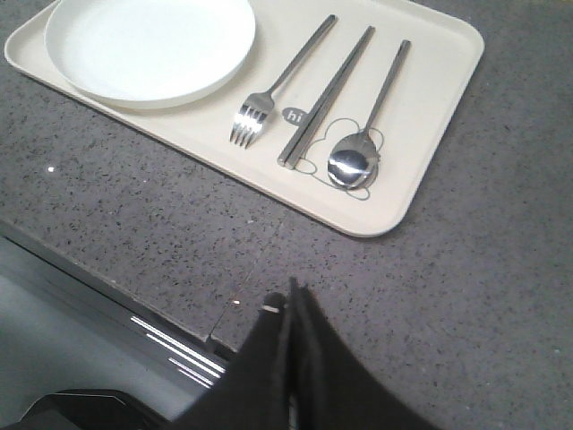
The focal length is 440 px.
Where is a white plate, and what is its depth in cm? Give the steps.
Pixel: (140, 54)
Endpoints: (48, 54), (246, 54)
Size in pixels = 246 − 48 = 198 px
Physical size ≈ 16.9 cm
Distance from the camera = focal length × physical size / size in pixels = 440 × 16.9 / 198 = 37.6 cm
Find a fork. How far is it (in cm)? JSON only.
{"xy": [257, 107], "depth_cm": 36.3}
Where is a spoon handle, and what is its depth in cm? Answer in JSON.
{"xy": [405, 45], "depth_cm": 42.6}
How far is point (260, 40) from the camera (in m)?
0.422
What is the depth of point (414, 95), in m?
0.396
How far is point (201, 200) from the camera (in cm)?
33.5
